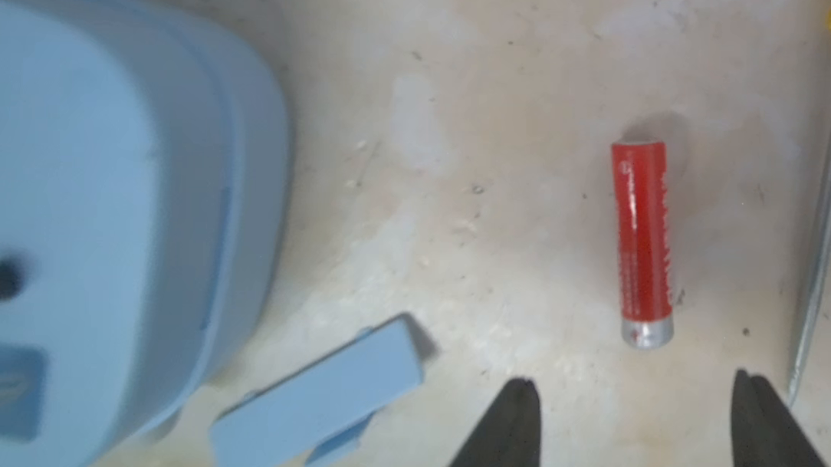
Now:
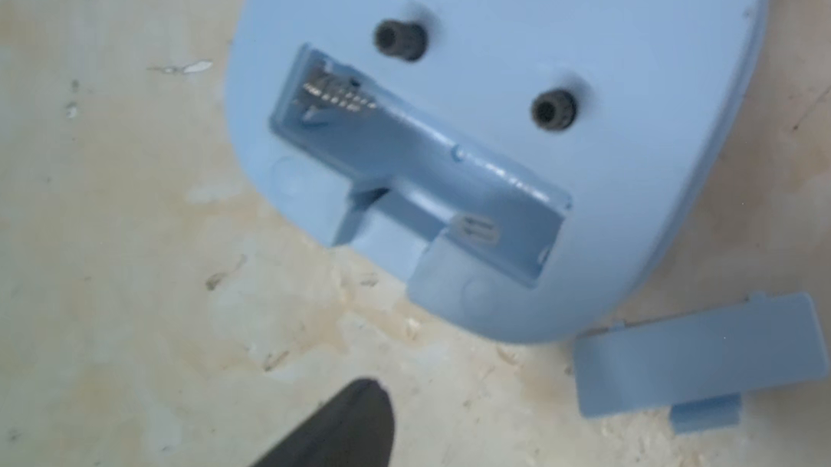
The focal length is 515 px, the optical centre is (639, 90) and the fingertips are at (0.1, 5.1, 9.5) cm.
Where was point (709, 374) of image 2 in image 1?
[328, 414]
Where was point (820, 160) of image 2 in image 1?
[386, 206]
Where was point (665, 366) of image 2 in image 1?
[289, 420]
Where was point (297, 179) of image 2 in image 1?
out of view
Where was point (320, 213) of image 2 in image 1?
out of view
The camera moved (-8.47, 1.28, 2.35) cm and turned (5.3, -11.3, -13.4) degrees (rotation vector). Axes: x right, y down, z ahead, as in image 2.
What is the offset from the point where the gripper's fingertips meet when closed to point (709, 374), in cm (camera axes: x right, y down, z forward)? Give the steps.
In image 1: (328, 414)
Lens distortion: small
Corrected for the turn = (328, 414) rotated by (-5.3, 11.3, 13.4) degrees = (374, 377)
Disparity in x = 374 - 709 = -335 px
Pixels from centre = 374 - 639 = -265 px
Depth = (focal length · move right - pixels from centre · move ahead) / disparity = (515 · (-8.47) - (-265) · 2.35) / (-335) = (-4362.05 - (-622.75)) / (-335) = -3739.3 / (-335) = 11.2 cm
Right of the camera ≈ 1.5 cm
Down from the camera ≈ 5.7 cm
Offset = (right, down, depth) - fingertips = (1.5, 5.7, 11.2) - (0.1, 5.1, 9.5) = (1.4, 0.6, 1.7) cm
Between the fingers? maybe
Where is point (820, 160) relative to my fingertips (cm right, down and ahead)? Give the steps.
In image 1: (386, 206)
Lens distortion: small
Corrected for the turn = (386, 206) rotated by (-5.3, 11.3, 13.4) degrees = (474, 198)
Disparity in x = 474 - 820 = -346 px
Pixels from centre = 474 - 639 = -165 px
Depth = (focal length · move right - pixels from centre · move ahead) / disparity = (515 · (-8.47) - (-165) · 2.35) / (-346) = (-4362.05 - (-387.75)) / (-346) = -3974.3 / (-346) = 11.5 cm
Right of the camera ≈ 4.1 cm
Down from the camera ≈ 1.4 cm
Offset = (right, down, depth) - fingertips = (4.1, 1.4, 11.5) - (0.1, 5.1, 9.5) = (4.0, -3.7, 2.0) cm
Between the fingers? no
